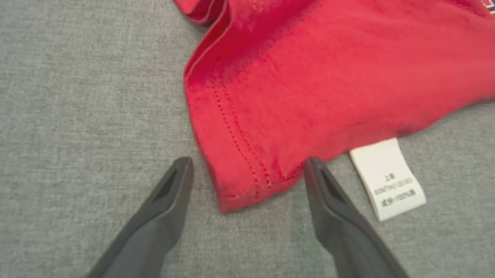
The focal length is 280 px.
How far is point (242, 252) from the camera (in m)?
0.098
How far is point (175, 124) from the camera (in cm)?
11.1
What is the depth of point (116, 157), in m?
0.102
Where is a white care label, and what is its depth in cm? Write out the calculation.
Position in the image: (388, 179)
Endpoints: (373, 144), (404, 213)
Size in pixels = sqrt((404 - 373)^2 + (213 - 144)^2) = 76 px
Actual size ≈ 3.2 cm
Distance = focal length * actual size / size in pixels = 280 * 3.2 / 76 = 11.8 cm
